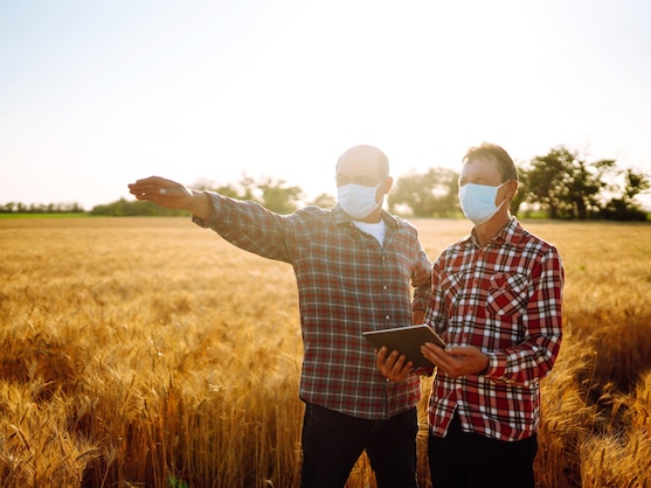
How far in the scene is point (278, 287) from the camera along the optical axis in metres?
8.46

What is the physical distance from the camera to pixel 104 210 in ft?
236

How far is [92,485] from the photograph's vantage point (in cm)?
236

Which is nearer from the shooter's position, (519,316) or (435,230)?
(519,316)

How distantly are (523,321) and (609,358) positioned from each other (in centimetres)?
369

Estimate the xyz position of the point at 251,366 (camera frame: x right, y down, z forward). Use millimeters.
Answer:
(-571, 946, 3413)

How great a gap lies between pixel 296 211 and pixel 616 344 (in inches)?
173

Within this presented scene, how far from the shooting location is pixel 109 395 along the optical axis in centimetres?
263

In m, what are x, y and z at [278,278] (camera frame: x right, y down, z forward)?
(-1.07, 0.78, 10.03)

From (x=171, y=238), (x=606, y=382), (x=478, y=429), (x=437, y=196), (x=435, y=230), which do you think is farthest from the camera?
(x=437, y=196)

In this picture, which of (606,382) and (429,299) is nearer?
(429,299)

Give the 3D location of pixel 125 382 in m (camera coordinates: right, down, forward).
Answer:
(-1.20, 0.83, 2.62)

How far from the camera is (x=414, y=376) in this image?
209 cm

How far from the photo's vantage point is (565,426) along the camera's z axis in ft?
9.22

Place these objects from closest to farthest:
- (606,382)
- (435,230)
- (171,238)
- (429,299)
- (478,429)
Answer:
(478,429)
(429,299)
(606,382)
(171,238)
(435,230)

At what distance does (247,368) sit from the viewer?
10.5ft

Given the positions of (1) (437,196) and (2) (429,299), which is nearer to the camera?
(2) (429,299)

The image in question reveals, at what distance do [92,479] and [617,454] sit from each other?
275 centimetres

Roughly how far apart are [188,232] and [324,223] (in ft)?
128

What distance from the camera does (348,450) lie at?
1887mm

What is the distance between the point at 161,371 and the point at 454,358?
198 centimetres

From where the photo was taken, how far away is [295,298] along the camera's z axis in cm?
734

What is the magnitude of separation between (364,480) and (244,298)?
486 centimetres
